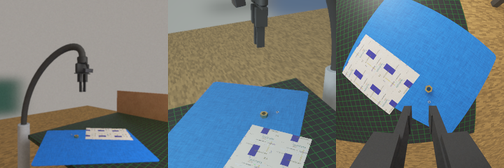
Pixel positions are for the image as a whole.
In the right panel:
- Looking through the gripper camera, what's the vertical distance between the gripper's aim line and the sheet of paper seen at (379, 74) in inches? Number only. Count down as positive.
= -1.2
- How deep is the sheet of paper seen at (379, 74) relative to the fingertips, in the gripper's pointing direction in inches? Number only.
= 11.5
- How much farther forward along the gripper's pointing direction is the nut seen at (429, 90) than the fingertips in inches? Number only.
= 11.2
- How far left/right must the TCP travel to sit in line with the nut seen at (429, 90) in inches? Number only. Count right as positive.
= +1.4
